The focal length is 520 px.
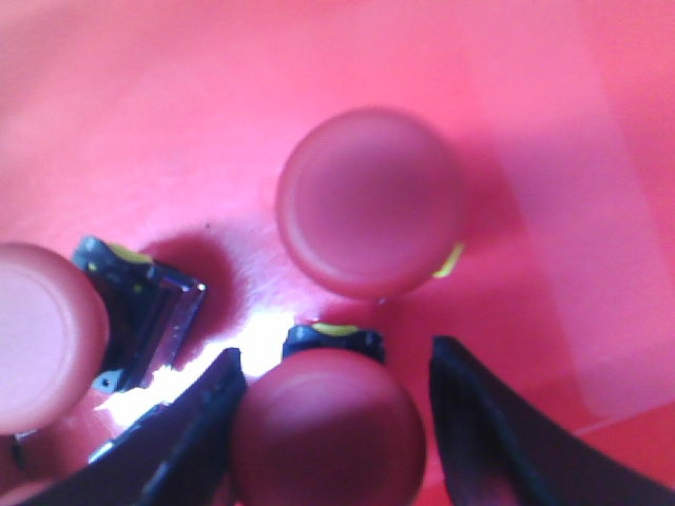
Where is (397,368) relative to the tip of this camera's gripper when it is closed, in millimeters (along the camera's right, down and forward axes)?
(18, 10, 56)

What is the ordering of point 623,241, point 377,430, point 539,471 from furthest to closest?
point 623,241 → point 377,430 → point 539,471

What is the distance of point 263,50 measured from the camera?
18.4cm

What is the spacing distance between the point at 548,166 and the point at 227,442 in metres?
0.139

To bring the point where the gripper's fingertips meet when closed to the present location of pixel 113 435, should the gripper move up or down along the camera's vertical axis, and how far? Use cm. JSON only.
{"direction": "down", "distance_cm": 3.3}

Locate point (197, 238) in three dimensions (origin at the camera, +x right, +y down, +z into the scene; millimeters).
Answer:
(-47, -1, 178)

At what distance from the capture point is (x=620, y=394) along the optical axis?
0.168m

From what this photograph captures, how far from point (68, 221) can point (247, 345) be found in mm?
76

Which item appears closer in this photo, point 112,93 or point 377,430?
point 377,430

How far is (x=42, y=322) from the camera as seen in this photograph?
0.328 ft

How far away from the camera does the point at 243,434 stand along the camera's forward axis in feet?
0.299

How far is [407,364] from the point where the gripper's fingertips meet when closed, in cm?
6.0

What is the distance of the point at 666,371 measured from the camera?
6.63 inches

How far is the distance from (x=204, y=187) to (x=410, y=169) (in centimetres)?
10.1

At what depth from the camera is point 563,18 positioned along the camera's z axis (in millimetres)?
180

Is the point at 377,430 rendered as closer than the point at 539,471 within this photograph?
No

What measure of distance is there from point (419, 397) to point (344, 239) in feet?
0.301

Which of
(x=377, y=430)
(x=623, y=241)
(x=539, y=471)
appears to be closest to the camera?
(x=539, y=471)

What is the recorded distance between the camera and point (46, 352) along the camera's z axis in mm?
100

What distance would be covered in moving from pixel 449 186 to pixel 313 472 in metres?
0.057

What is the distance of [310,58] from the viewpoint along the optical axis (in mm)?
183

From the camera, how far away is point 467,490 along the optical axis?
0.083 m

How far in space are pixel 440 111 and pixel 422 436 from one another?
0.390 ft

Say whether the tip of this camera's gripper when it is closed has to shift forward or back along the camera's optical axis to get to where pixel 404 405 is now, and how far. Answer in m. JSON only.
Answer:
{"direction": "back", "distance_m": 0.024}

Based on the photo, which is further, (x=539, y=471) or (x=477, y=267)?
(x=477, y=267)

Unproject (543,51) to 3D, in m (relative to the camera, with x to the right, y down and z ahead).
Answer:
(0.072, -0.065, 0.180)

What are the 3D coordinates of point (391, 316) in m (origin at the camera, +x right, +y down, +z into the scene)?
(0.019, 0.025, 0.173)
